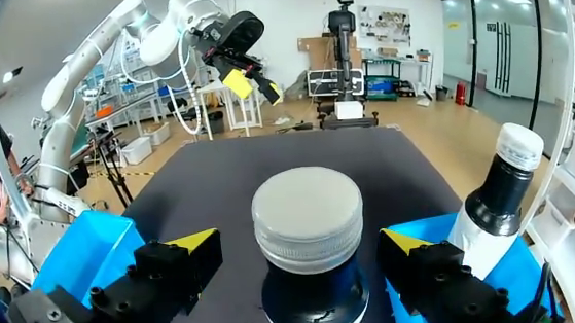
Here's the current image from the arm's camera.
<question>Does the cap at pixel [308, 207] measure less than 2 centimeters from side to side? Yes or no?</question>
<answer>no</answer>
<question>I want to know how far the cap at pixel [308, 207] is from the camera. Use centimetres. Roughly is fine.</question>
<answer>7</answer>
